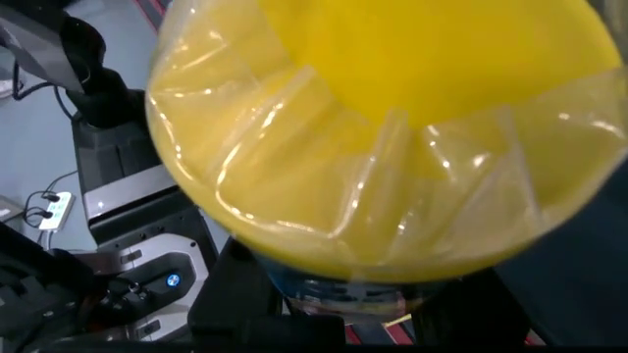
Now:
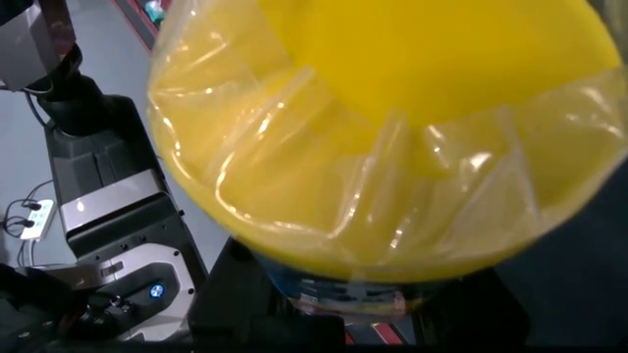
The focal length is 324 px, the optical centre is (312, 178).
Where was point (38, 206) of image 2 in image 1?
[57, 198]
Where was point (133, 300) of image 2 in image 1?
[150, 288]
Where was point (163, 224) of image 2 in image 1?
[181, 215]
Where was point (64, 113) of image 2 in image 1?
[90, 105]
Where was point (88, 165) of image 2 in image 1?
[111, 155]
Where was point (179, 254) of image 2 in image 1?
[195, 245]
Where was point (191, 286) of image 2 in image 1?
[207, 276]
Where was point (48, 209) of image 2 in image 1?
[66, 201]
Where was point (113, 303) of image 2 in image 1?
[131, 289]
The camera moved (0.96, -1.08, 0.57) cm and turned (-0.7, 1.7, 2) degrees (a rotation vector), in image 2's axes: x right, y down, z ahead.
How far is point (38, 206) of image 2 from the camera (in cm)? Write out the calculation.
In image 1: (57, 198)
Lens distortion: small
Without the rotation = (57, 198) rotated by (0.7, -1.7, -2) degrees = (42, 204)
Disparity in x = 42 - 38 = 4 px, too small to triangulate
Depth ≈ 153.0 cm
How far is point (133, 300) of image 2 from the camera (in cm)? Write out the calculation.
In image 1: (150, 288)
Lens distortion: small
Without the rotation = (150, 288) rotated by (0.7, -1.7, -2) degrees = (142, 291)
Disparity in x = 142 - 133 = 9 px, too small to triangulate
Depth ≈ 44.1 cm
